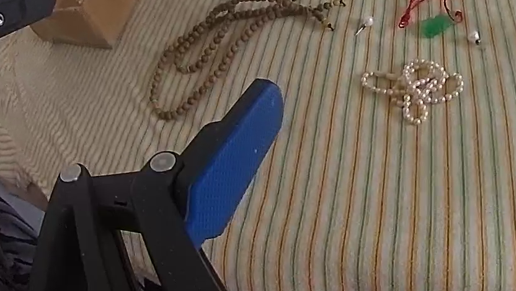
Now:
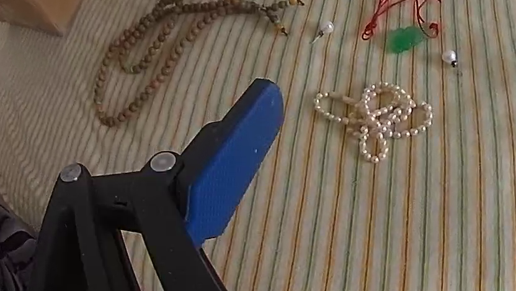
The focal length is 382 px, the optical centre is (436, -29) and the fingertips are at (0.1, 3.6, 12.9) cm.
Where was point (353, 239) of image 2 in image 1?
[401, 190]
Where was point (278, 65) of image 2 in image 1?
[327, 54]
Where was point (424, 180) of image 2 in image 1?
[460, 135]
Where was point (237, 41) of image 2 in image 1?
[288, 37]
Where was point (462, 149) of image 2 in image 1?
[491, 108]
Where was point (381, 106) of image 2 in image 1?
[420, 79]
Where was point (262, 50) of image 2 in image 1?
[312, 43]
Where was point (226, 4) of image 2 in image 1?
[276, 8]
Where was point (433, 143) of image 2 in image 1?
[466, 105]
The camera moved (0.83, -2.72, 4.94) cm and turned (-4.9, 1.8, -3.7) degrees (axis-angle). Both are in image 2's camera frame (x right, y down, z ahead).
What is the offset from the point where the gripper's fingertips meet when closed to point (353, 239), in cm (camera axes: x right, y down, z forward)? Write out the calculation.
Same point in image 1: (401, 190)
Lens distortion: too large to triangulate
Estimated depth ≈ 15.5 cm
Right of the camera ≈ -4.2 cm
Down from the camera ≈ 13.5 cm
From the fingertips = (right, down, depth) - fingertips = (-4.2, 13.5, 15.5) - (0.1, 3.6, 12.9) = (-4.3, 9.9, 2.6) cm
Would the fingertips close on that exact spot? no
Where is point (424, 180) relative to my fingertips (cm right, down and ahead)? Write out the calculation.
Same point in image 1: (460, 135)
Lens distortion: too large to triangulate
Estimated depth ≈ 18.0 cm
Right of the camera ≈ -0.6 cm
Down from the camera ≈ 11.0 cm
From the fingertips = (right, down, depth) - fingertips = (-0.6, 11.0, 18.0) - (0.1, 3.6, 12.9) = (-0.7, 7.4, 5.1) cm
Would the fingertips close on that exact spot? no
